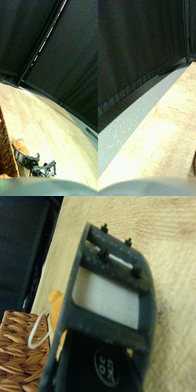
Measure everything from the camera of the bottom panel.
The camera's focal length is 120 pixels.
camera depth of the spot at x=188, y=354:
5.6 cm
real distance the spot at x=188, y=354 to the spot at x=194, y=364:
0.4 cm
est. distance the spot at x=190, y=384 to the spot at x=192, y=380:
0.2 cm
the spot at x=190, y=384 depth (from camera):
5.2 cm
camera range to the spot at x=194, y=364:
5.3 cm
